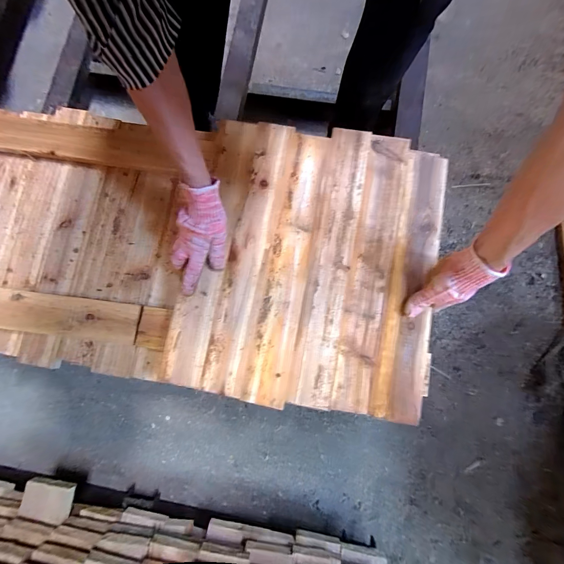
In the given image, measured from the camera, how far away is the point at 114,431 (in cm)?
70.7

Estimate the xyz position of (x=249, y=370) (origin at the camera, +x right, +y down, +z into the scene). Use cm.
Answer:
(-5.3, 14.5, 47.0)

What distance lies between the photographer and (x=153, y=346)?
0.51 meters

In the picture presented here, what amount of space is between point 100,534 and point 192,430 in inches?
9.48

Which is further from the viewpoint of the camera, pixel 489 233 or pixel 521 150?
pixel 521 150

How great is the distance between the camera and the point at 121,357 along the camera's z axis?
51.4 centimetres

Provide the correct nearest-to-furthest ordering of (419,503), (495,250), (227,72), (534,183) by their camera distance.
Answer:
(534,183), (495,250), (419,503), (227,72)

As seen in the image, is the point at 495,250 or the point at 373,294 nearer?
the point at 495,250

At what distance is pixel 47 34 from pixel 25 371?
105.9 centimetres

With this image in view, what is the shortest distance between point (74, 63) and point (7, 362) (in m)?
0.82

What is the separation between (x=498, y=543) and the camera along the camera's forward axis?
2.086ft

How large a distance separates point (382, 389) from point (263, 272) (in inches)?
10.78

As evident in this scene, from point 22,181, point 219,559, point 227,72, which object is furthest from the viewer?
point 227,72

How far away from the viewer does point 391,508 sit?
2.172ft

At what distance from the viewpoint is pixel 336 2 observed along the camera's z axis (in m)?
0.95

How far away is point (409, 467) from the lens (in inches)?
26.59

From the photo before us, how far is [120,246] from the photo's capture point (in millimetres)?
548

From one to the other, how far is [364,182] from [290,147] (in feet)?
0.50

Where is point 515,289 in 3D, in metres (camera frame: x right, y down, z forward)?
(0.607, 0.020, 0.741)

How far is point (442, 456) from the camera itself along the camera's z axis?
67.1 centimetres

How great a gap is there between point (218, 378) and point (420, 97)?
32.54 inches

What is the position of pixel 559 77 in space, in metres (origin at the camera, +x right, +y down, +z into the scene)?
(0.845, -0.623, 0.868)
